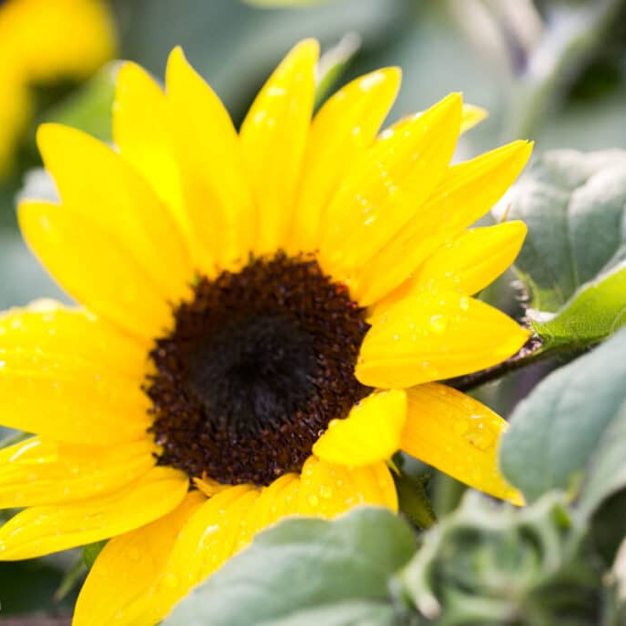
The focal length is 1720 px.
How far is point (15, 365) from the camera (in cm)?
28.8
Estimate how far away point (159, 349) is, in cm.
31.3
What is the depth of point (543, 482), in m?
0.239
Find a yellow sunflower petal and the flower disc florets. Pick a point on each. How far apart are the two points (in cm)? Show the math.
Yellow sunflower petal: pixel (209, 164), depth ≈ 29.6 cm
Flower disc florets: pixel (255, 369), depth ≈ 32.3 cm
Difference across the image ≈ 3.7 cm
Depth difference = 32.3 − 29.6 = 2.7 cm
Total distance = √(difference across the image² + depth difference²) = √(3.7² + 2.7²) = 4.6 cm
